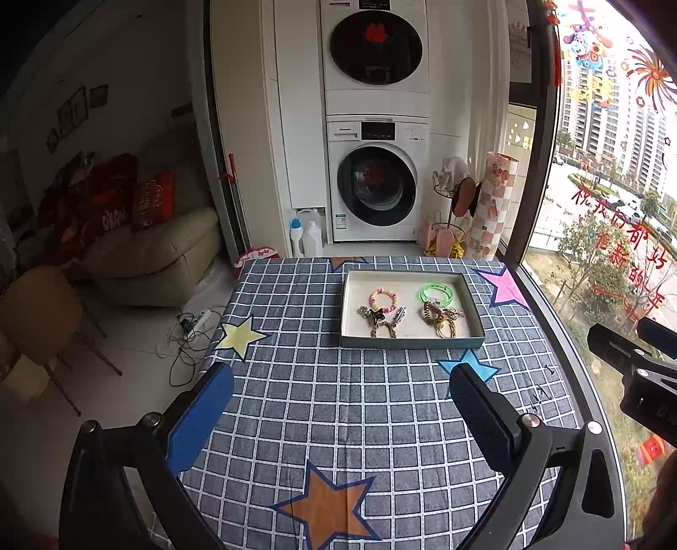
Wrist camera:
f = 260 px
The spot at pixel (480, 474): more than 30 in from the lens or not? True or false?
false

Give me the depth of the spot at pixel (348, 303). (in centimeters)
59.4 cm

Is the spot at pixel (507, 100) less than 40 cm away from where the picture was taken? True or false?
false

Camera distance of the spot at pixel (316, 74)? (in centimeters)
108.3 cm

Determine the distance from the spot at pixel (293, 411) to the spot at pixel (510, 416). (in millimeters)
395 mm

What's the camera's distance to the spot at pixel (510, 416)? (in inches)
2.7 in

